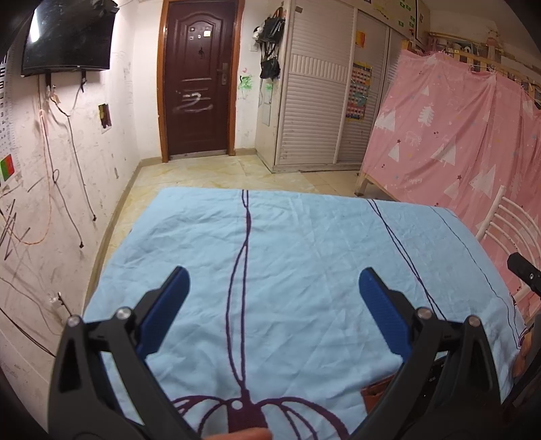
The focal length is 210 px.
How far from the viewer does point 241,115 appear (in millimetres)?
2238

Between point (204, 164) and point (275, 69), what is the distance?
1.268 metres

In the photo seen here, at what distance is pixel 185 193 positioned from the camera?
0.960ft

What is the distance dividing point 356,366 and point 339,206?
22.7 cm

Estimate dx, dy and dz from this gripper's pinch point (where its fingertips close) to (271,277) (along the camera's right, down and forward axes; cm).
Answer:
(-0.2, 2.5, 5.9)

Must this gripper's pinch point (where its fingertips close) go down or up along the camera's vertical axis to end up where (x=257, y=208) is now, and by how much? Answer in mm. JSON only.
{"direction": "up", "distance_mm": 42}

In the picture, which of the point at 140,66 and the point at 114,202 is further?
the point at 140,66

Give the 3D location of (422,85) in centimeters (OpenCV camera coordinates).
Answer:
(115.8, -100.6, 108.3)

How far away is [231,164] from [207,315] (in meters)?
2.235

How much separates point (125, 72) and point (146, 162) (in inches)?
44.15

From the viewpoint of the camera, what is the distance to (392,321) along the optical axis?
0.071 metres

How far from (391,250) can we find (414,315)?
19.4 centimetres

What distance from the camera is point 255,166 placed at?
2253 mm

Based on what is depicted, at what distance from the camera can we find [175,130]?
81.64 inches

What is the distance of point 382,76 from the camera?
6.131ft

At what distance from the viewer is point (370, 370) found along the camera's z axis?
11.4 centimetres

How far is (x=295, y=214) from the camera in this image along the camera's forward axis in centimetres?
27.6

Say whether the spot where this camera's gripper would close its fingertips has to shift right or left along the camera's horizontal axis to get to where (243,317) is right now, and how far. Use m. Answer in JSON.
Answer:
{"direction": "left", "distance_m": 0.024}

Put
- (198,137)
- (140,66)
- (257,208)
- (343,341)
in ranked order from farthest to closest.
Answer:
(198,137), (140,66), (257,208), (343,341)

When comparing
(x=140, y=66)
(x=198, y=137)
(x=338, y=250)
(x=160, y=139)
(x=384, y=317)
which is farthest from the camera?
(x=198, y=137)

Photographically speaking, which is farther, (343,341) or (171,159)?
(171,159)

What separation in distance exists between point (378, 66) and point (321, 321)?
2717 millimetres

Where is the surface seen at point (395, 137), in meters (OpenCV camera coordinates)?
(0.980, -0.620, 1.405)

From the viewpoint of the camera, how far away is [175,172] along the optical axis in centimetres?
200.2

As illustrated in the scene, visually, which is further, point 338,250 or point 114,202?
point 114,202

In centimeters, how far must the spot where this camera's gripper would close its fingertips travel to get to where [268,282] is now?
6.1

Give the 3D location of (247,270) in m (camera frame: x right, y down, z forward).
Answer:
(-0.026, 0.054, 0.193)
